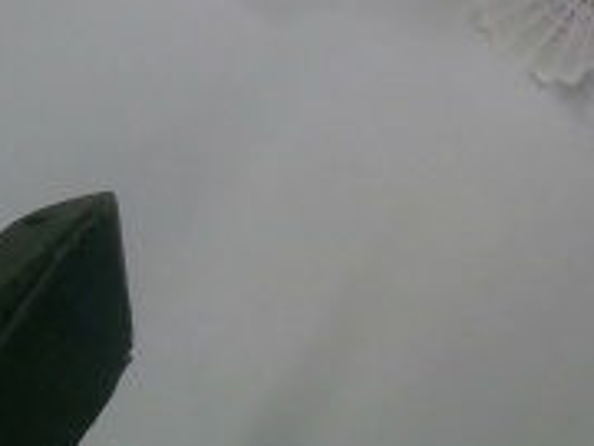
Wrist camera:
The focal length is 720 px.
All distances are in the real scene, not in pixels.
Euclidean the point at column 255, row 302–the point at column 199, row 140: 62 mm.
camera-nearest of the point at column 457, row 100 and the point at column 559, row 404: The point at column 559, row 404.
the point at column 255, row 302 observed depth: 241 mm.
the point at column 24, row 166 depth (from camera): 246 mm.
